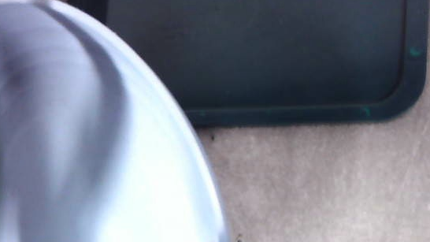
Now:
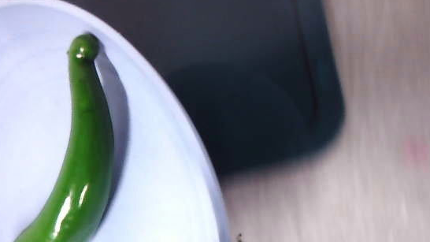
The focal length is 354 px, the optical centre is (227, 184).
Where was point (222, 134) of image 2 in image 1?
[303, 81]
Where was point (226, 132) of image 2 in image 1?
[308, 80]
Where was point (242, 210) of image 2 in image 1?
[300, 154]
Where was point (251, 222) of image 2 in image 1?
[305, 166]
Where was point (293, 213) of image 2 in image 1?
[347, 165]
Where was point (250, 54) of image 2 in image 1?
[350, 18]
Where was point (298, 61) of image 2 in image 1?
[392, 33]
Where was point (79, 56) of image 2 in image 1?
out of view
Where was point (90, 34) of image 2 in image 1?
out of view
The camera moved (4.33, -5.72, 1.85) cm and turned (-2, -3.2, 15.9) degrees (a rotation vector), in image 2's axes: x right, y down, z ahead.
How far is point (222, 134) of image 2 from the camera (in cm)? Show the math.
In image 1: (303, 81)
Lens distortion: small
With the camera's turn undone = (303, 81) rotated by (2, 3.2, -15.9) degrees = (291, 46)
Disparity in y = 46 − 134 = -88 px
Pixels from centre = 46 − 184 = -138 px
Depth = (focal length × move down − pixels from centre × move ahead) ÷ disparity = (354 × (-5.72) − (-138) × 1.85) ÷ (-88) = (-2024.88 − (-255.3)) ÷ (-88) = -1769.58 ÷ (-88) = 20.1 cm
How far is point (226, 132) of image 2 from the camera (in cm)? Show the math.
In image 1: (308, 80)
Lens distortion: small
With the camera's turn undone = (308, 80) rotated by (2, 3.2, -15.9) degrees = (296, 44)
Disparity in y = 44 − 132 = -88 px
Pixels from centre = 44 − 184 = -140 px
Depth = (focal length × move down − pixels from centre × move ahead) ÷ disparity = (354 × (-5.72) − (-140) × 1.85) ÷ (-88) = (-2024.88 − (-259)) ÷ (-88) = -1765.88 ÷ (-88) = 20.1 cm
